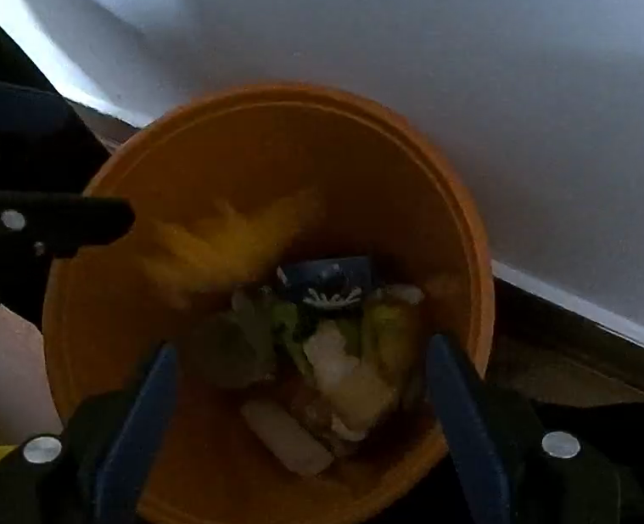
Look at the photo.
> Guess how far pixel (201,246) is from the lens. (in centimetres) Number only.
37.6
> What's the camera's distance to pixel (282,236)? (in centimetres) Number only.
42.0
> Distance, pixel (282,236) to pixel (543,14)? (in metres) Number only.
0.296
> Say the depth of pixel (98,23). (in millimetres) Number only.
325
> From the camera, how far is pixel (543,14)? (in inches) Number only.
6.0
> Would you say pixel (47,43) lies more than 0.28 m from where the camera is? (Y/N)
Y
